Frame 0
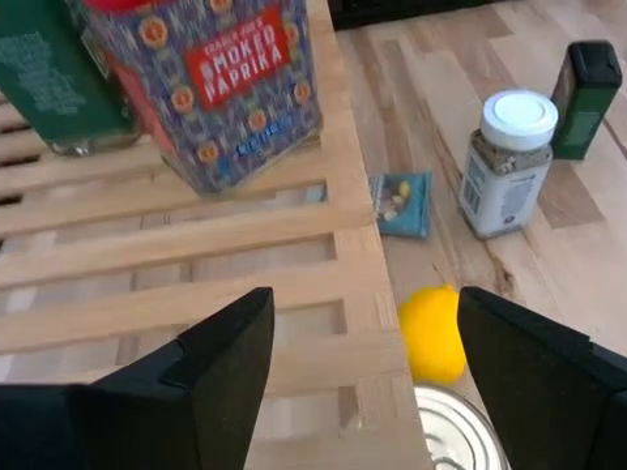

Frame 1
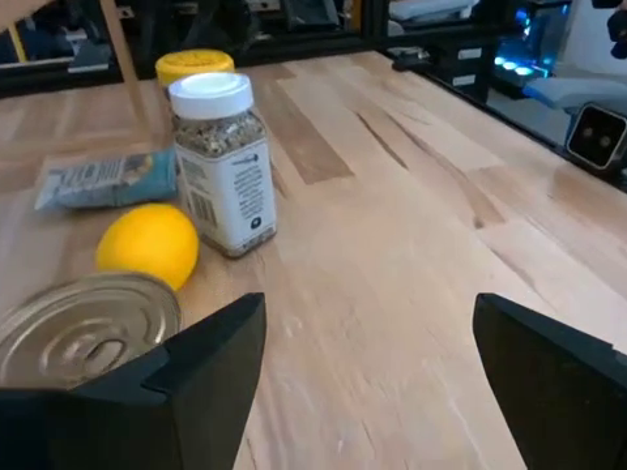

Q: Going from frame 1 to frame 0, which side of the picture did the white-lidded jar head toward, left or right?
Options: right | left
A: right
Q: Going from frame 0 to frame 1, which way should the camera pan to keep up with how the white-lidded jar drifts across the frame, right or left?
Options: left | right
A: left
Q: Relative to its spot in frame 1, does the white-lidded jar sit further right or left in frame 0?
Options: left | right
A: right
